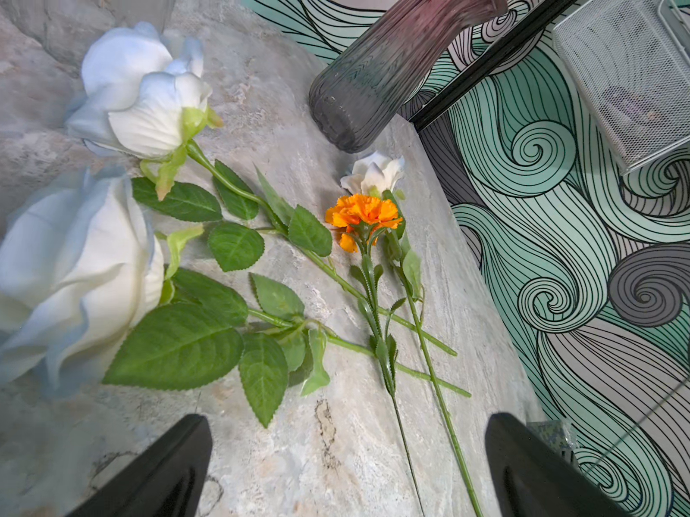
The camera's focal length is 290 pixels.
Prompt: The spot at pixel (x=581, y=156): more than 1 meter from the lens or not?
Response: No.

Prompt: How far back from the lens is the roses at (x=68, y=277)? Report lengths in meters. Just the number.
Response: 0.09

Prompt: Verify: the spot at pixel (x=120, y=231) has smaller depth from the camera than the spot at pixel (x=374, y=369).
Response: Yes.

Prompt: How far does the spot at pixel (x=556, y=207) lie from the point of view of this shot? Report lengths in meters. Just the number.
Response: 0.60

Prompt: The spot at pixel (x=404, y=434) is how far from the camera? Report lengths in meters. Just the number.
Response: 0.26

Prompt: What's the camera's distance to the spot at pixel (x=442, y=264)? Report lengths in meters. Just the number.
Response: 0.49

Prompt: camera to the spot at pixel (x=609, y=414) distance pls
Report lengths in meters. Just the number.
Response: 0.56

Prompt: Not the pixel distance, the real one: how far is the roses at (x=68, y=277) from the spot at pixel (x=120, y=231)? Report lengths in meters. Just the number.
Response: 0.02

